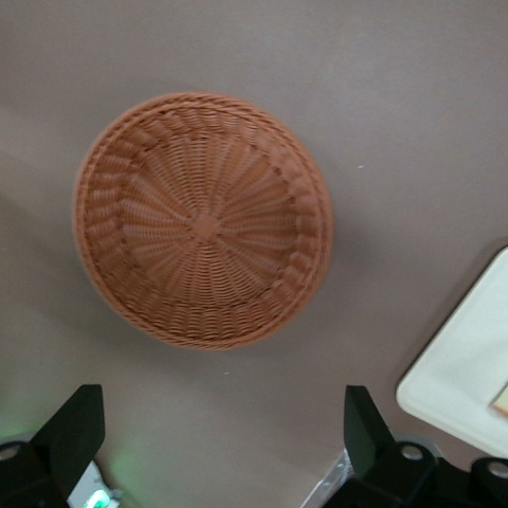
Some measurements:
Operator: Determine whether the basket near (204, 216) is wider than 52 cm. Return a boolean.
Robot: false
